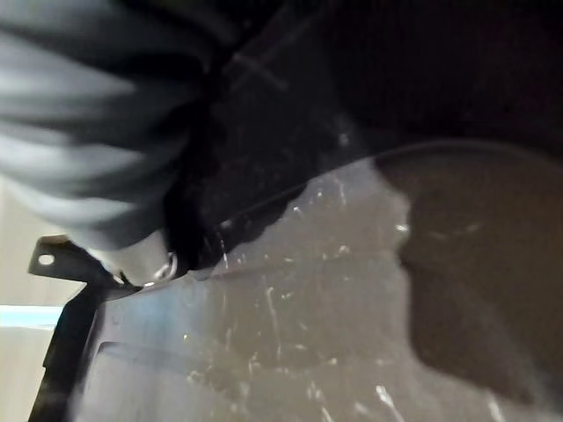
The camera is separated from the spot at (355, 354) by 3 in.
Of the spot at (267, 241) and the spot at (333, 65), the camera is closer to the spot at (333, 65).
Comparing the spot at (50, 183) and the spot at (235, 245), the smaller distance from the camera belongs to the spot at (50, 183).
The image puts the spot at (353, 261) at a depth of 3 in.
The spot at (353, 362) appears at a camera distance of 3 in.
